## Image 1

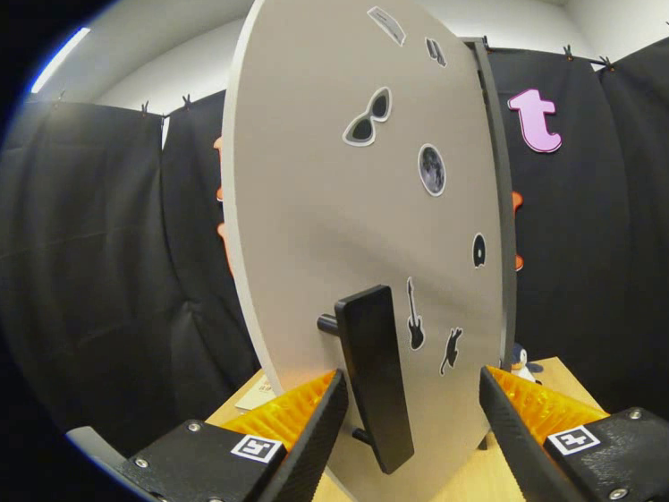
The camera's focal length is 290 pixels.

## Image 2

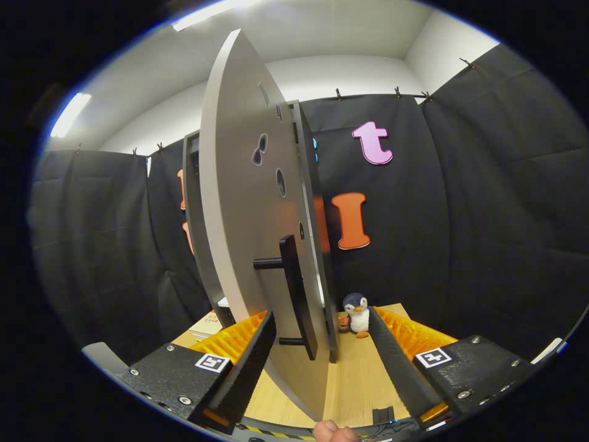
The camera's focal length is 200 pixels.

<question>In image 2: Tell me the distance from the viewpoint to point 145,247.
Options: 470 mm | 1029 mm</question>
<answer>1029 mm</answer>
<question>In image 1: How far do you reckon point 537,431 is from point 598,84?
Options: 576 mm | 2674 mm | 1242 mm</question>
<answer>1242 mm</answer>
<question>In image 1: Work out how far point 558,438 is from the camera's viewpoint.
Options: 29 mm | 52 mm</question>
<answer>52 mm</answer>
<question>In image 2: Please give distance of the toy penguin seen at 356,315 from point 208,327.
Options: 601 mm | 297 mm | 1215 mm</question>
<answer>601 mm</answer>
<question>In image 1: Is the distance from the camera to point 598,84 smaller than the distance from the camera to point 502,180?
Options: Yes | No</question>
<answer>No</answer>
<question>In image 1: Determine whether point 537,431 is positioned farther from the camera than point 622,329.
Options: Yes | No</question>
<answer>No</answer>
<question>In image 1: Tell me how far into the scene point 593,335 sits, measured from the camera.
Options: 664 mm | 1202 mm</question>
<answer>664 mm</answer>
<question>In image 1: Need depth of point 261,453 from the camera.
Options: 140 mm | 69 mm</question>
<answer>69 mm</answer>
